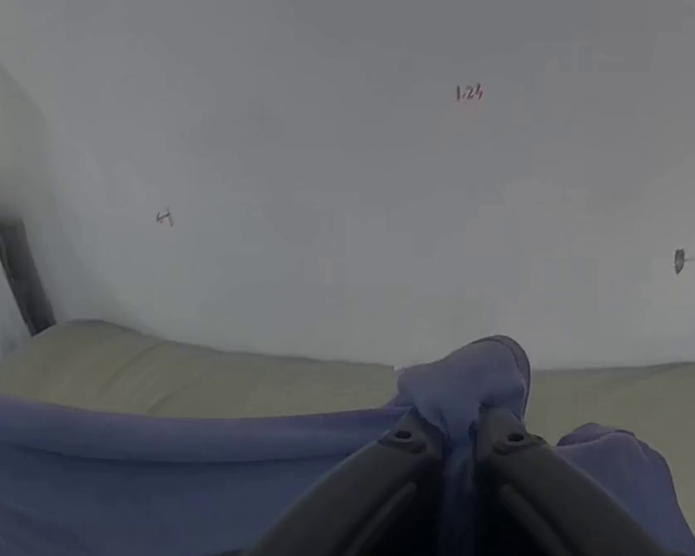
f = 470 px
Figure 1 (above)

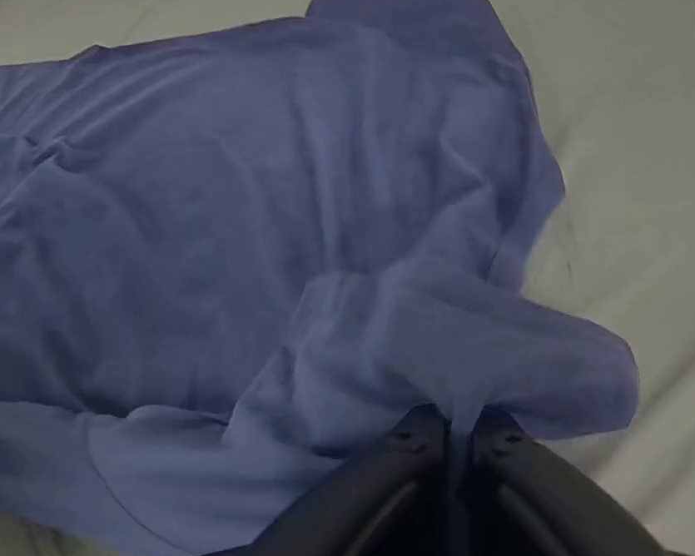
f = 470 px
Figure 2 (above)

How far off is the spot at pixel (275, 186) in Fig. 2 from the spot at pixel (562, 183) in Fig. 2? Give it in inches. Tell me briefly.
7.4 in
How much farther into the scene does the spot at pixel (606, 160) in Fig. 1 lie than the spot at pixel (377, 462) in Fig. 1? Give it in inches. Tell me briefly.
20.4 in farther.
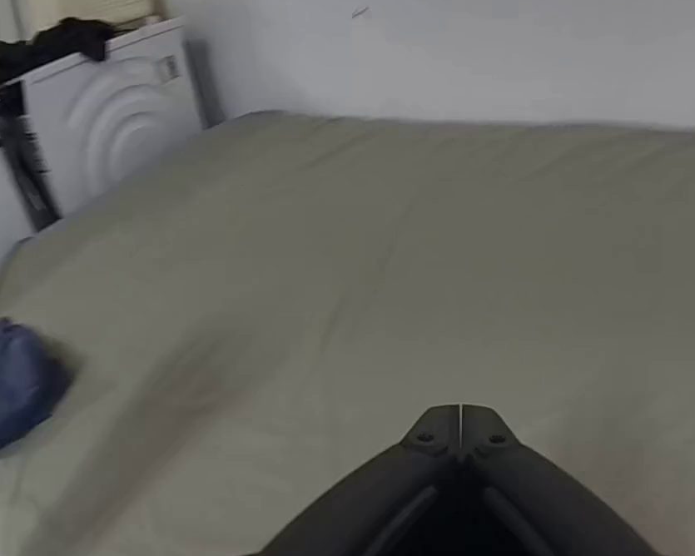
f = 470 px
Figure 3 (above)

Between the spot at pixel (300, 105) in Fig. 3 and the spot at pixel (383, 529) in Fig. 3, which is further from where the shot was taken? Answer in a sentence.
The spot at pixel (300, 105) in Fig. 3 is more distant.
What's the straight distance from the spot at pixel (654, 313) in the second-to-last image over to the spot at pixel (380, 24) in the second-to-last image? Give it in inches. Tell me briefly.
About 12.6 in, straight-line.
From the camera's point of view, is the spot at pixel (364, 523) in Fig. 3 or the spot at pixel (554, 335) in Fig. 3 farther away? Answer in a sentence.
The spot at pixel (554, 335) in Fig. 3 sits farther back.
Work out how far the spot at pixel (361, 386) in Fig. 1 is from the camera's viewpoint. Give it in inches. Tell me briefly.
32.2 in, roughly.
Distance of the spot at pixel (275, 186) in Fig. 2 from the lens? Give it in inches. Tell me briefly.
Looks like 12.0 in.
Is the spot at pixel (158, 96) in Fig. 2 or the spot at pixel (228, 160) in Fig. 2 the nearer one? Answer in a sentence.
The spot at pixel (228, 160) in Fig. 2 is closest.
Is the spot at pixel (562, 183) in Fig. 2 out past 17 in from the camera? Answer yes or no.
No.
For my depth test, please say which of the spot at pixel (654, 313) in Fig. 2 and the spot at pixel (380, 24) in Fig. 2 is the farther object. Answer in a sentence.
The spot at pixel (380, 24) in Fig. 2 sits farther back.
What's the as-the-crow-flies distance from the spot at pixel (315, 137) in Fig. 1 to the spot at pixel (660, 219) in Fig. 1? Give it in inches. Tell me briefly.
roughly 22.6 in
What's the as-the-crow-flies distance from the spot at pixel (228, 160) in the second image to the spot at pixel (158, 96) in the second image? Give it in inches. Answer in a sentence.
I'd say 4.9 in.
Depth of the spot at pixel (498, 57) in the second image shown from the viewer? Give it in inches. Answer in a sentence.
I'd say 13.5 in.
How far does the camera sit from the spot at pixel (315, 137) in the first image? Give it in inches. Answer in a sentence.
It's about 29.9 in away.
